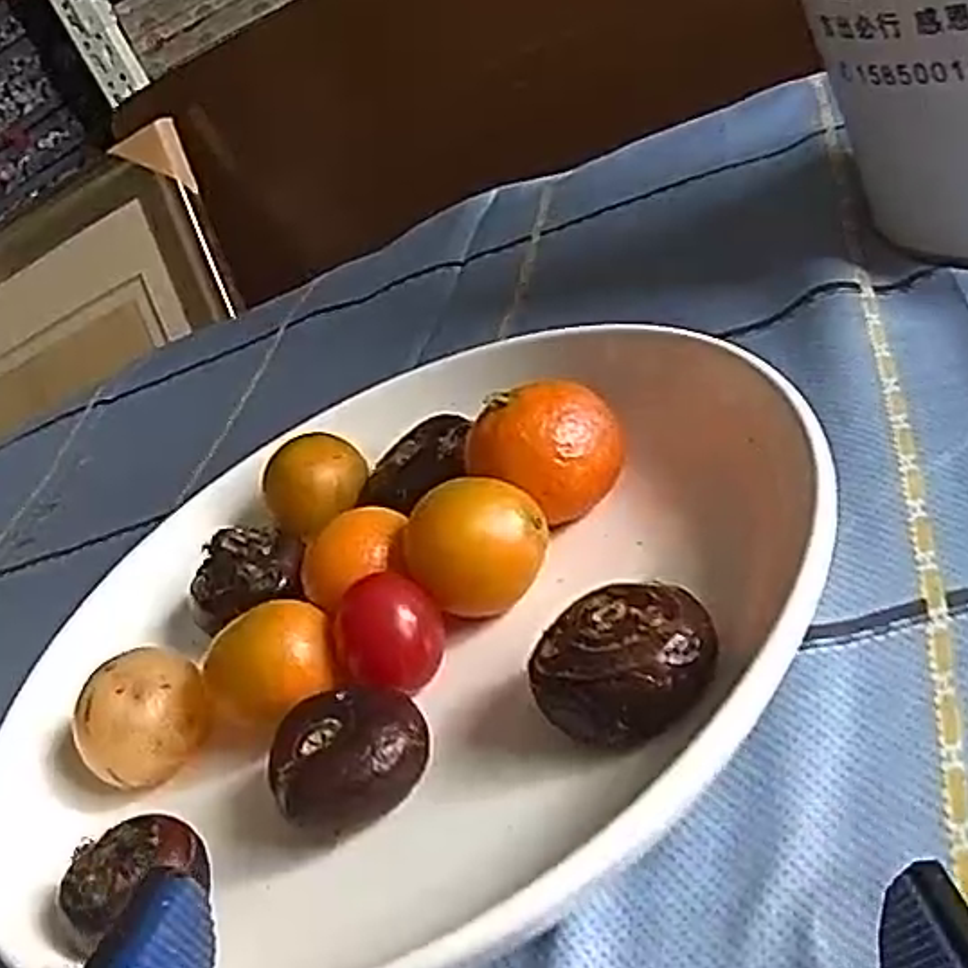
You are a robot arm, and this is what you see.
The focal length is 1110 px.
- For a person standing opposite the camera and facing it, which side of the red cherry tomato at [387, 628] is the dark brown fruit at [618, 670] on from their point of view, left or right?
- Left.
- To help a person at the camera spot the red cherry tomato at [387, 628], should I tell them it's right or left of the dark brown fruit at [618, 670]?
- Left.
